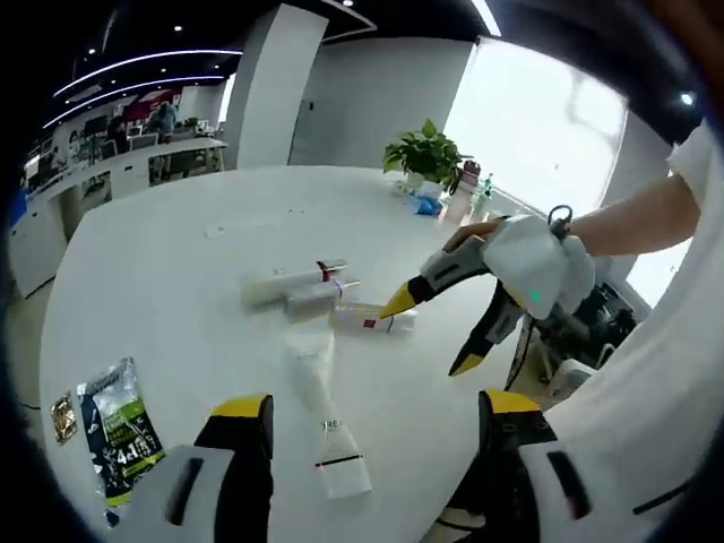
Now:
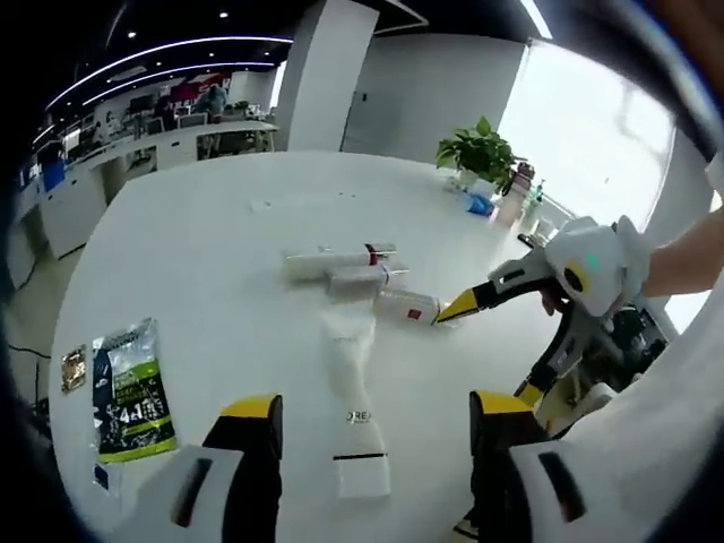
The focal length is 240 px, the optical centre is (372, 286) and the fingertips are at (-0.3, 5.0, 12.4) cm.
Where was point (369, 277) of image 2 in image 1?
[322, 294]
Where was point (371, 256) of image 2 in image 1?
[323, 272]
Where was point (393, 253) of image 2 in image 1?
[343, 268]
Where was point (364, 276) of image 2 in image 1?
[318, 294]
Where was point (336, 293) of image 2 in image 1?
[294, 313]
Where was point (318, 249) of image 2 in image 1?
[273, 272]
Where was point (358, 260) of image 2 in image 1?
[311, 278]
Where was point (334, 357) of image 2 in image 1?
[299, 374]
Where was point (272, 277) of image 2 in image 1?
[232, 303]
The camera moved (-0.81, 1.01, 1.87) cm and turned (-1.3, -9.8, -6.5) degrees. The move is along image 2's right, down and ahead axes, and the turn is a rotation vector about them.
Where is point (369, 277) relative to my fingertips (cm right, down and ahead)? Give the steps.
In image 1: (322, 294)
Lens distortion: small
Without the rotation = (322, 294) rotated by (1.3, 9.8, 6.5) degrees = (363, 285)
Parallax in y = 285 − 277 = 8 px, too small to triangulate
Depth ≈ 30.9 cm
Right of the camera = (x − centre x) × depth / focal length = (369 − 372) × 30.9 / 240 = -0.4 cm
Down from the camera = (y − centre y) × depth / focal length = (277 − 286) × 30.9 / 240 = -1.2 cm
Offset = (right, down, depth) − fingertips = (-0.4, -1.2, 30.9) − (-0.3, 5.0, 12.4) = (-0.1, -6.2, 18.5) cm
Between the fingers? no
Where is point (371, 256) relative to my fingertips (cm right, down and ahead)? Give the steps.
In image 1: (323, 272)
Lens distortion: small
Without the rotation = (323, 272) rotated by (1.3, 9.8, 6.5) degrees = (367, 264)
Parallax in y = 264 − 256 = 8 px, too small to triangulate
Depth ≈ 33.3 cm
Right of the camera ≈ -0.2 cm
Down from the camera ≈ -4.3 cm
Offset = (right, down, depth) − fingertips = (-0.2, -4.3, 33.3) − (-0.3, 5.0, 12.4) = (0.1, -9.3, 20.9) cm
Between the fingers? no
